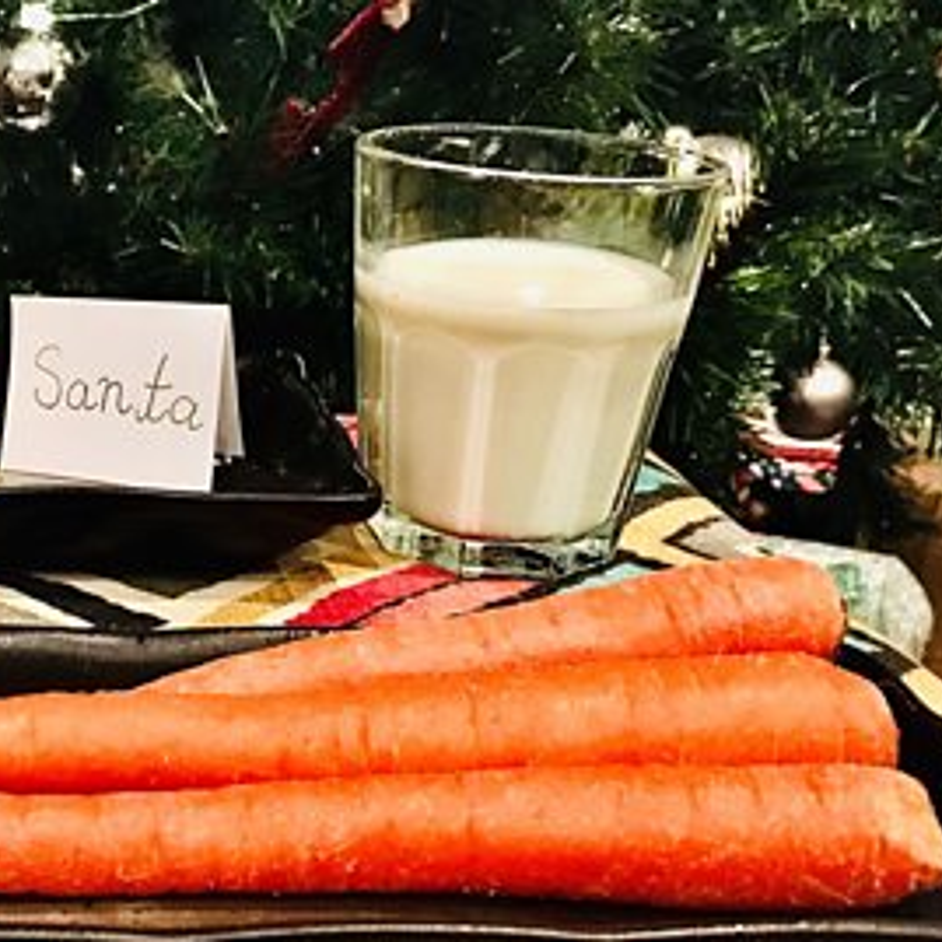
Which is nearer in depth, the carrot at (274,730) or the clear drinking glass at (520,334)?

the carrot

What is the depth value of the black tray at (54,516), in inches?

22.0 inches

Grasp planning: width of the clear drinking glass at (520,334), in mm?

69 millimeters

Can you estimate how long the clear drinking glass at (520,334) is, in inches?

3.8 inches

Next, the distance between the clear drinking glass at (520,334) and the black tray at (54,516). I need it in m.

0.106 meters

